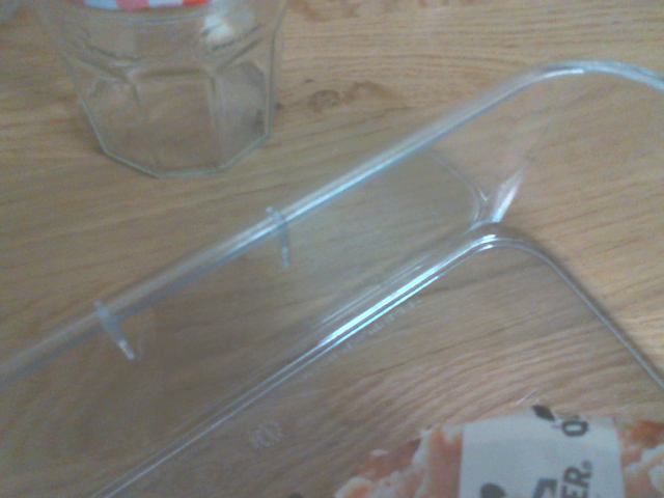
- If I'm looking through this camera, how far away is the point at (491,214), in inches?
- 9.0 inches.
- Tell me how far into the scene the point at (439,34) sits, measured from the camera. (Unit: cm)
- 26.5 centimeters.
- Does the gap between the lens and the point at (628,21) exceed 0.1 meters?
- Yes.
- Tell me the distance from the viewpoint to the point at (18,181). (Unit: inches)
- 8.6 inches.
